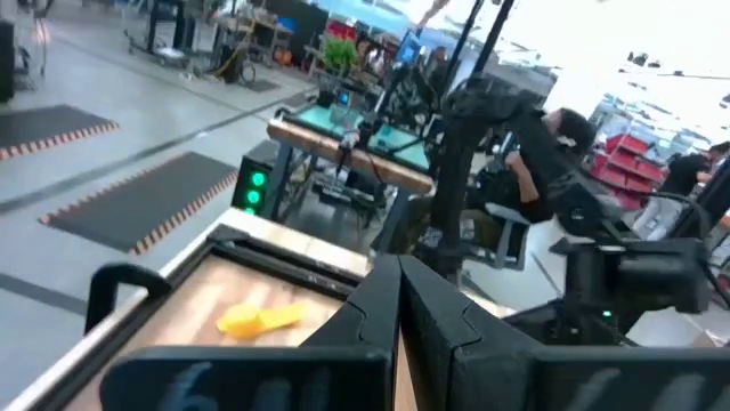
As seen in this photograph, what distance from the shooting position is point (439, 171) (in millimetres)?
637

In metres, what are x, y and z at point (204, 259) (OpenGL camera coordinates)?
(-0.278, -0.087, -0.630)

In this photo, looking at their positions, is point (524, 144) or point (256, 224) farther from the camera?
point (256, 224)

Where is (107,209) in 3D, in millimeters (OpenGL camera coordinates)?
(-1459, -5, -2058)

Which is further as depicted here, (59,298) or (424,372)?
(59,298)

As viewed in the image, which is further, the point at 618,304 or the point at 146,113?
the point at 146,113

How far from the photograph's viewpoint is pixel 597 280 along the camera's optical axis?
42.8cm

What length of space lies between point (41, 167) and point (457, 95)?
2.623 meters

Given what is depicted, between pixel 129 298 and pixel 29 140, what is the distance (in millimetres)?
2710

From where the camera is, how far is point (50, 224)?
180.0 centimetres

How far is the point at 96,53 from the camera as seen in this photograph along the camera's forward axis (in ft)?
15.101

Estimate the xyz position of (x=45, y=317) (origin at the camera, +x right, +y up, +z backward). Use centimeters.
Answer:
(-120.1, -40.7, -136.3)

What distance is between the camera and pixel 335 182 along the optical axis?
3032 millimetres

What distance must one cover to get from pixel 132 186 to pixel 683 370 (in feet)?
9.104

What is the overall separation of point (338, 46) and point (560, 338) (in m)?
2.177

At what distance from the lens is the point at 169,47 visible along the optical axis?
5476 mm

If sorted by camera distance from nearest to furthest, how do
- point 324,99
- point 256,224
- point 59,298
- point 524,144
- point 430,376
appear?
point 430,376, point 524,144, point 256,224, point 59,298, point 324,99

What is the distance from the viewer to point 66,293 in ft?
4.864

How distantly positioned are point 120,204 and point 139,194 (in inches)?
7.07

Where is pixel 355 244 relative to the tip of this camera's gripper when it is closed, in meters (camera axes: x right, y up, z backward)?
(-0.097, -0.242, -2.564)

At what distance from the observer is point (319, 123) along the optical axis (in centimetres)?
185.3

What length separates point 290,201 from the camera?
256.7cm

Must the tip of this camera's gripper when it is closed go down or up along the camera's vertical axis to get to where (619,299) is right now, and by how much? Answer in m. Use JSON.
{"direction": "down", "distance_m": 0.085}

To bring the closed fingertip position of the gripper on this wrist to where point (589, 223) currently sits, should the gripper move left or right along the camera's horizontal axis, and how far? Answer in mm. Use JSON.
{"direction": "right", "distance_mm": 251}

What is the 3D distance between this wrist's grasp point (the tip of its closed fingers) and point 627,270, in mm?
411

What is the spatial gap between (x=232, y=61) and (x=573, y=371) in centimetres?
636.9

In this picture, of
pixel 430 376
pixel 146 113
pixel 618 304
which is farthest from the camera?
pixel 146 113
